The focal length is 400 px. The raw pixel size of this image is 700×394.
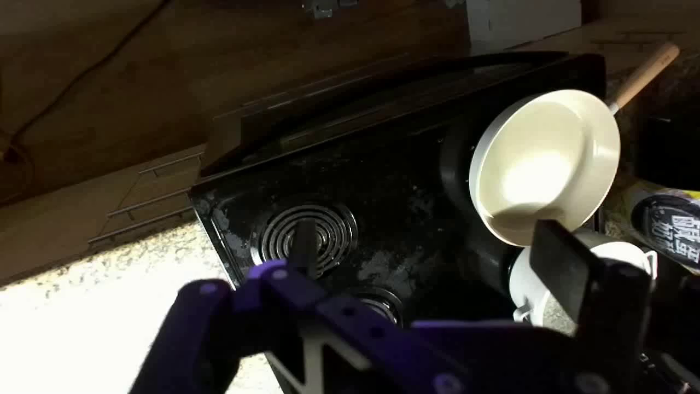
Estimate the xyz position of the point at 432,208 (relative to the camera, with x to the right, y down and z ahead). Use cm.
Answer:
(15.1, 1.9, 76.2)

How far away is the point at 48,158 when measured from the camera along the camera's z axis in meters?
1.396

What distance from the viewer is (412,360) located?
7.5 cm

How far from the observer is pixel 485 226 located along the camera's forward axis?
81.0 cm

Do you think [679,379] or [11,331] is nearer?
[11,331]

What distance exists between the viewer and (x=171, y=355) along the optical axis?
0.277ft

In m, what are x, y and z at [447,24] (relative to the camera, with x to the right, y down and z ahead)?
(0.379, -0.696, 1.608)

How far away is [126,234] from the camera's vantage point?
72.7 cm

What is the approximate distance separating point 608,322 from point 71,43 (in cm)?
163.8

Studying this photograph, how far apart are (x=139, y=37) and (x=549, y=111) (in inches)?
50.96

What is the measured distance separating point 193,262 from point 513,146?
620 mm

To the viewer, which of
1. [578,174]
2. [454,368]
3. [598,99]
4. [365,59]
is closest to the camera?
[454,368]

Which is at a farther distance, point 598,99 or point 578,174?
point 578,174

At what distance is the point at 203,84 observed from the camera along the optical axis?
1.442 m

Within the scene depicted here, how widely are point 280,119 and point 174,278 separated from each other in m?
0.348

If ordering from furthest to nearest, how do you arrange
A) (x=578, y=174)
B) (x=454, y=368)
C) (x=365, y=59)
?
1. (x=365, y=59)
2. (x=578, y=174)
3. (x=454, y=368)

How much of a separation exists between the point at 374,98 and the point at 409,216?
22.9cm

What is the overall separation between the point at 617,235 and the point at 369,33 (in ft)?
3.599

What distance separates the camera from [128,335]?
74.7cm

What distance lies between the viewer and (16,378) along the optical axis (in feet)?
2.367

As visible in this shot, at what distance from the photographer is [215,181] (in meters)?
0.646

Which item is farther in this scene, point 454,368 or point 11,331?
point 11,331

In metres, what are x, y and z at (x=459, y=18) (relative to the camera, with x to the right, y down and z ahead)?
(0.431, -0.721, 1.615)
